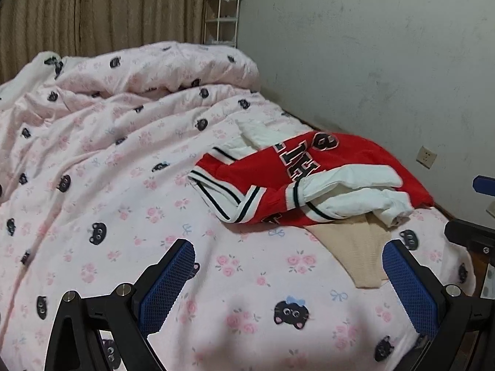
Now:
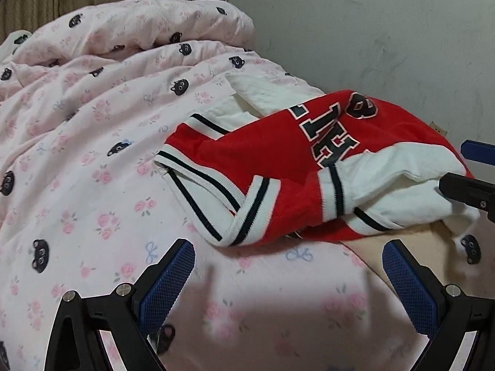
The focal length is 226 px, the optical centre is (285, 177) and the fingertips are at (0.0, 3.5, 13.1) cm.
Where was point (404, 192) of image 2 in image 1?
[344, 195]
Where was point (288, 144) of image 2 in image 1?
[271, 167]
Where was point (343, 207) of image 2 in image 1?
[298, 201]
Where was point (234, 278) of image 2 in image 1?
[236, 244]
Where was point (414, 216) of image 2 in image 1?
[348, 209]
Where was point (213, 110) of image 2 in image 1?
[227, 145]
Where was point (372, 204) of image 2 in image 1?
[321, 202]
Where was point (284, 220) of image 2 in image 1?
[265, 208]
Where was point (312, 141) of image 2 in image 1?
[287, 165]
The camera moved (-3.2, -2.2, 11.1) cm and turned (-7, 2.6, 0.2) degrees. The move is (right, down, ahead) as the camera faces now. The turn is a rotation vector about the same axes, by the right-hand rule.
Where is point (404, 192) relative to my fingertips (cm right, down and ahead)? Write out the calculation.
In image 1: (344, 195)
Lens distortion: too large to triangulate
Depth ≈ 15.0 cm
Right of the camera ≈ 8.8 cm
Down from the camera ≈ 1.2 cm
From the fingertips = (right, down, depth) − fingertips = (8.8, 1.2, 15.0) − (0.0, 3.5, 13.1) = (8.8, -2.3, 1.9) cm
Between the fingers? no
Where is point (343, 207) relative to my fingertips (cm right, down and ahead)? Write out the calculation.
In image 1: (298, 201)
Lens distortion: small
Without the rotation = (298, 201) rotated by (7, -2.6, -0.2) degrees = (288, 173)
Parallax in x = 288 − 343 = -55 px
Pixels from centre = 288 − 285 = 3 px
Depth = (focal length × move right − pixels from centre × move ahead) ÷ parallax = (226 × (-3.2) − 3 × 11.1) ÷ (-55) = (-723.2 − 33.3) ÷ (-55) = -756.5 ÷ (-55) = 13.8 cm
Right of the camera = (x − centre x) × depth ÷ focal length = (343 − 285) × 13.8 ÷ 226 = 3.5 cm
Down from the camera = (y − centre y) × depth ÷ focal length = (207 − 177) × 13.8 ÷ 226 = 1.8 cm
From the fingertips = (right, down, depth) − fingertips = (3.5, 1.8, 13.8) − (0.0, 3.5, 13.1) = (3.5, -1.7, 0.7) cm
Between the fingers? maybe
